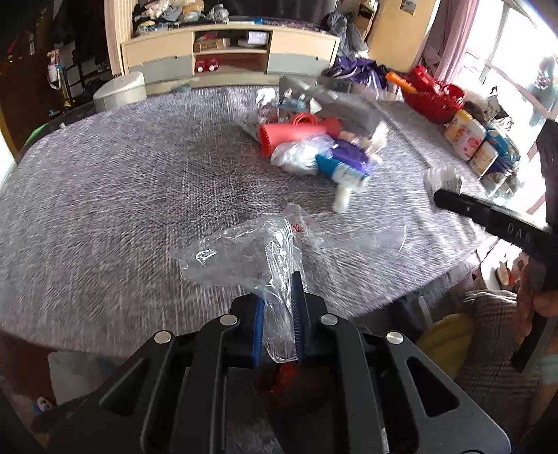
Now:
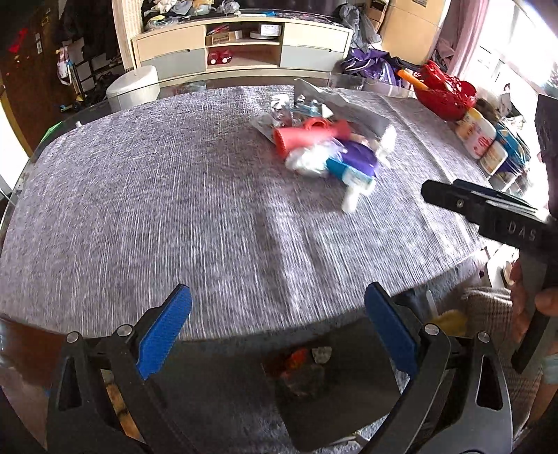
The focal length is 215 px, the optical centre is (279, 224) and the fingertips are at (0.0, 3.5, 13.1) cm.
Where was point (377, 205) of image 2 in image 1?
[370, 204]
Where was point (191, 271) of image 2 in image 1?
[165, 278]
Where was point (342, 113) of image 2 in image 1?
[330, 110]
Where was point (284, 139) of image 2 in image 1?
[270, 135]
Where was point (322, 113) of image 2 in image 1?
[310, 109]
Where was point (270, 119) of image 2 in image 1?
[255, 117]
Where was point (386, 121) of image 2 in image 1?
[376, 116]
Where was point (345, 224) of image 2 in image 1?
[337, 224]
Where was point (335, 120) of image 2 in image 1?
[323, 117]
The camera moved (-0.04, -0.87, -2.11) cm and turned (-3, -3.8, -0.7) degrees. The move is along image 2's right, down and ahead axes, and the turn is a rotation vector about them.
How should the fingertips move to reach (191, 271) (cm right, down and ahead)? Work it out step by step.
Same point in image 1: (165, 278)
Lens distortion: too large to triangulate
Estimated depth: about 16.7 cm
Right of the camera: about -7.4 cm
Down from the camera: about 3.9 cm
From the fingertips = (right, down, depth) - fingertips = (-7.4, 3.9, 16.7) - (0.0, 3.5, 13.1) = (-7.4, 0.4, 3.6) cm
If I closed now, would that point be between the fingertips? no
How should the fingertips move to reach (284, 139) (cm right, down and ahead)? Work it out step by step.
Same point in image 1: (270, 135)
Lens distortion: too large to triangulate
Estimated depth: about 21.8 cm
Right of the camera: about 0.5 cm
Down from the camera: about -9.1 cm
From the fingertips = (right, down, depth) - fingertips = (0.5, -9.1, 21.8) - (0.0, 3.5, 13.1) = (0.5, -12.6, 8.7) cm
If I closed now, would that point be between the fingertips? no
